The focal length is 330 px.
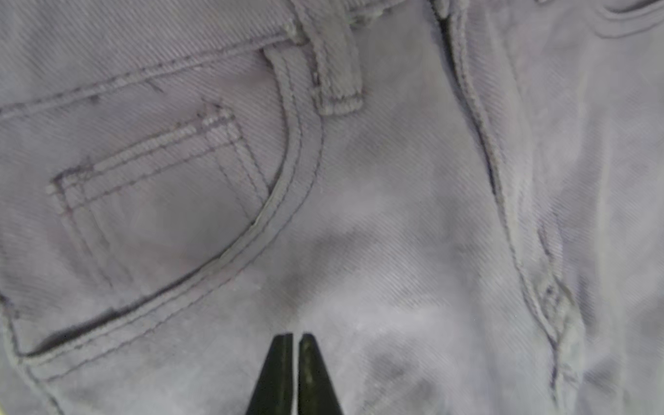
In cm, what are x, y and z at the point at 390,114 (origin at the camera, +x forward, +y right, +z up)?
(11.4, 2.0, 3.1)

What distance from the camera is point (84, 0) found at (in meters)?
0.082

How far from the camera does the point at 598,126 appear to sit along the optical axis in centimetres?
14.7

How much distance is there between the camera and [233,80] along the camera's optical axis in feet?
0.321

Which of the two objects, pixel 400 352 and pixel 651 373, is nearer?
pixel 400 352

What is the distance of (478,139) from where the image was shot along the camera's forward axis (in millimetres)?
122

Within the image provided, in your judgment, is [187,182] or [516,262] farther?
[516,262]

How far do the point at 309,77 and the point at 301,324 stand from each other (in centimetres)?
7.9

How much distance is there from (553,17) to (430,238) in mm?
95

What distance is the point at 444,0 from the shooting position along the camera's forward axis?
110 mm

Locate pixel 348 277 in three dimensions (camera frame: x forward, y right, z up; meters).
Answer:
(0.120, 0.005, -0.022)

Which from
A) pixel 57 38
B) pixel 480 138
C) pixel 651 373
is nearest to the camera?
pixel 57 38

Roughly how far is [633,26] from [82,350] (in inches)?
9.32

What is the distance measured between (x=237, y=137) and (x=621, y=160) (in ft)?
0.532

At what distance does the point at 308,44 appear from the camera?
3.99 inches

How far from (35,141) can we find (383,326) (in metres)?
0.127

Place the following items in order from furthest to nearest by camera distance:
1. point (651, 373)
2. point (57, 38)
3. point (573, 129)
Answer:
1. point (651, 373)
2. point (573, 129)
3. point (57, 38)

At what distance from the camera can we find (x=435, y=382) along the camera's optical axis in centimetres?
13.9

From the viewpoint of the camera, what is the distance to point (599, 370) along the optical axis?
0.168 meters

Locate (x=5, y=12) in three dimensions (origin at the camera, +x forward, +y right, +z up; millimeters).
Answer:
(76, -90, 50)

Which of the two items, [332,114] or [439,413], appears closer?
[332,114]

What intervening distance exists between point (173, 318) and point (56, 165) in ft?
0.185

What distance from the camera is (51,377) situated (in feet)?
0.316
